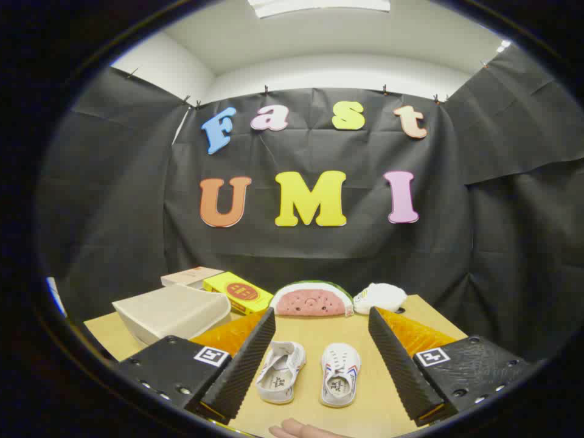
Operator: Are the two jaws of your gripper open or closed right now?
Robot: They are open, with a wide gap between them.
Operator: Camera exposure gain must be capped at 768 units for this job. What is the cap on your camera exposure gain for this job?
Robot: The exposure gain is capped at 768 units.
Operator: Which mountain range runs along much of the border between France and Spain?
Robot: The Pyrenees
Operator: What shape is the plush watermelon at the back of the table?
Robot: It is roughly a half circle, with the curved side on top.
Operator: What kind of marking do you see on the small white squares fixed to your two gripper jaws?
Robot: Each white square carries a black, blocky marker pattern.
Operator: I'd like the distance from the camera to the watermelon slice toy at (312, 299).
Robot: roughly 60.2 centimetres
